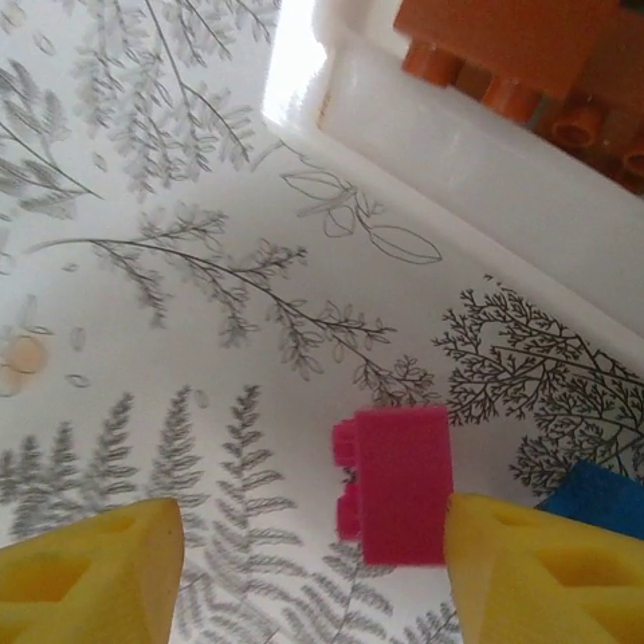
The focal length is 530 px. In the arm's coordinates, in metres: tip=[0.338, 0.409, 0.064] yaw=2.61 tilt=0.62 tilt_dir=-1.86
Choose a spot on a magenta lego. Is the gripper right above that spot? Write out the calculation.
Magenta lego: at (397, 487)
Where the gripper would land: (329, 499)
Error right in the image ≈ 0.015 m
Error up in the image ≈ 0.003 m
Image right, in the arm's axes = (cos(yaw), sin(yaw)) = (cos(2.61), sin(2.61)) = (-0.862, 0.507)
Image up, in the arm's axes = (-sin(yaw), cos(yaw)) = (-0.507, -0.862)
Move = error right × image right + error up × image up = 0.015 × (-0.862, 0.507) + 0.003 × (-0.507, -0.862) = (-0.014, 0.005) m
New position = tip + move = (0.338, 0.409) + (-0.014, 0.005) = (0.324, 0.414) m
Length of the move = √((-0.014)² + 0.005²) = 0.015 m
Lined up (within 0.02 m)? 0.015 < 0.02, so yes
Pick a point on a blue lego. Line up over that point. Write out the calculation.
Blue lego: at (625, 515)
Where the gripper would land: (329, 499)
Error right in the image ≈ 0.058 m
Error up in the image ≈ -0.002 m
Image right, in the arm's axes = (cos(yaw), sin(yaw)) = (cos(2.61), sin(2.61)) = (-0.862, 0.507)
Image up, in the arm's axes = (-sin(yaw), cos(yaw)) = (-0.507, -0.862)
Move = error right × image right + error up × image up = 0.058 × (-0.862, 0.507) + (-0.002) × (-0.507, -0.862) = (-0.049, 0.031) m
New position = tip + move = (0.338, 0.409) + (-0.049, 0.031) = (0.289, 0.440) m
Length of the move = √((-0.049)² + 0.031²) = 0.058 m
Lined up to begin with (within 0.02 m)? 0.058 ≥ 0.02, so no
